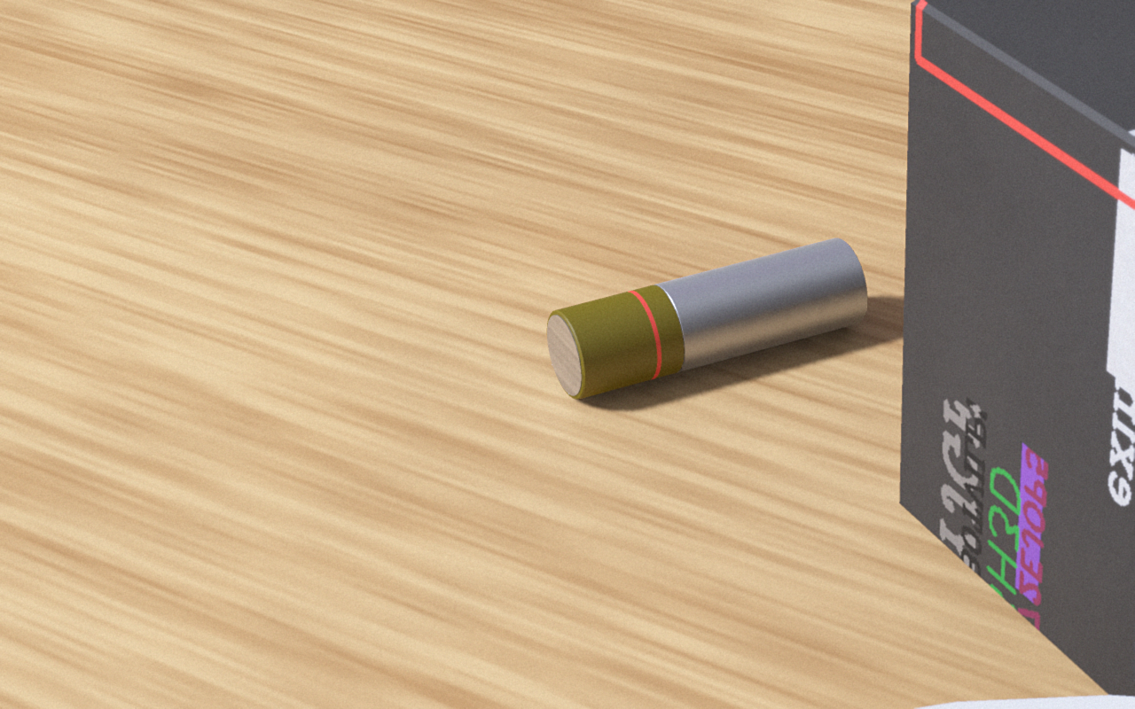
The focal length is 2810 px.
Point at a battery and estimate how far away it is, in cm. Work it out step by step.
Location: (706, 317)
Endpoints: (550, 359), (864, 274)
Size in the image = sqrt((864 - 550)**2 + (359 - 274)**2) = 325 px
Actual size ~ 5.2 cm
Depth = focal length * actual size / size in the image = 2810 * 5.2 / 325 = 45.0 cm
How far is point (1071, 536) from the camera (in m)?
0.364
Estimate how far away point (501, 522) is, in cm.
40.8
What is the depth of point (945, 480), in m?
0.392
